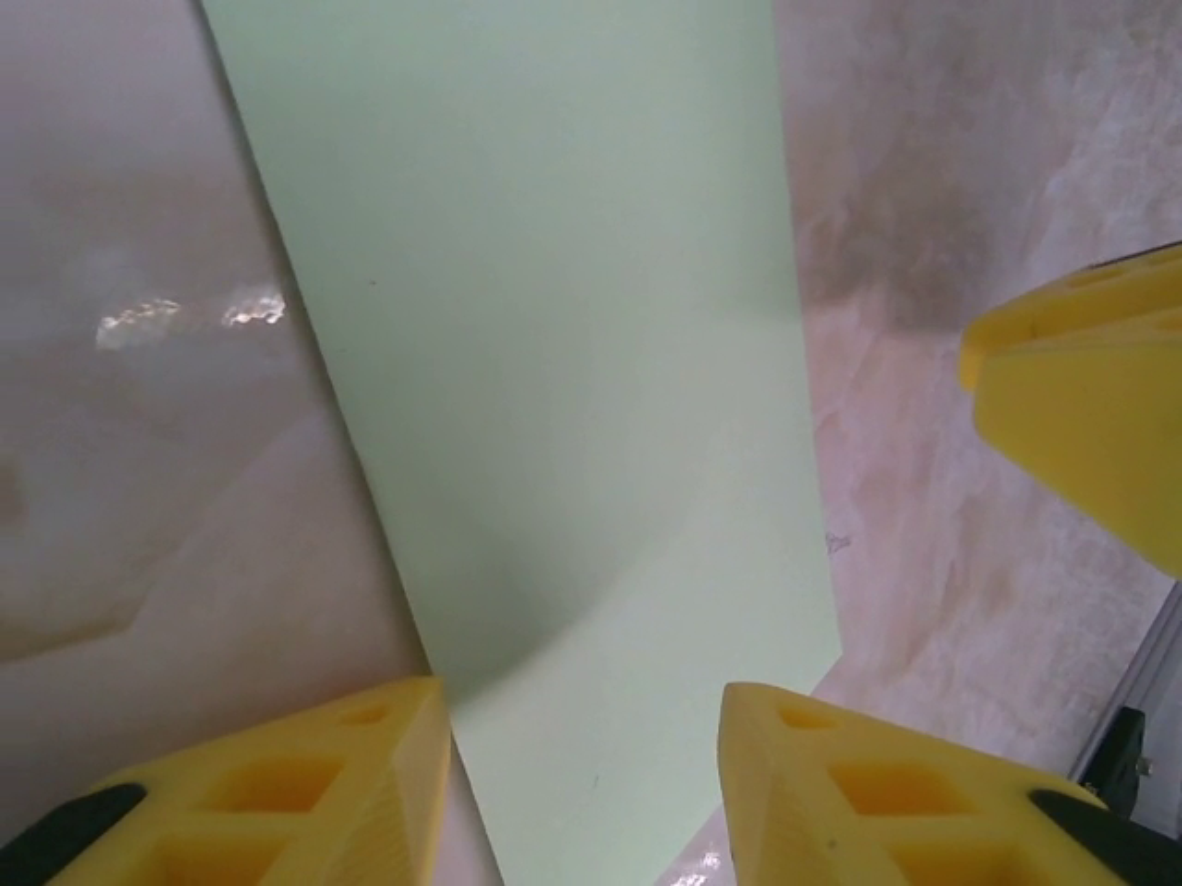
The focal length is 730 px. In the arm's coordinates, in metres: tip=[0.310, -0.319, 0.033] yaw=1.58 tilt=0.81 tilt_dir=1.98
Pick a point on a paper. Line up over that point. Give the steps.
Paper: pixel (527, 194)
Going straight down, the gripper lands at: (504, 670)
Offset right in the image ~ 0.005 m
Offset up in the image ~ 0.067 m
Image right, in the arm's axes = (cos(yaw), sin(yaw)) = (cos(1.58), sin(1.58)) = (-0.009, 1.000)
Image up, in the arm's axes = (-sin(yaw), cos(yaw)) = (-1.000, -0.009)
Move = offset right * image right + offset up * image up = 0.005 * (-0.009, 1.000) + 0.067 * (-1.000, -0.009) = (-0.067, 0.004) m
New position = tip + move = (0.310, -0.319) + (-0.067, 0.004) = (0.243, -0.315) m
Length of the move = sqrt((-0.067)**2 + 0.004**2) = 0.067 m
Already lined up (within 0.02 m)? 0.067 >= 0.02, so no
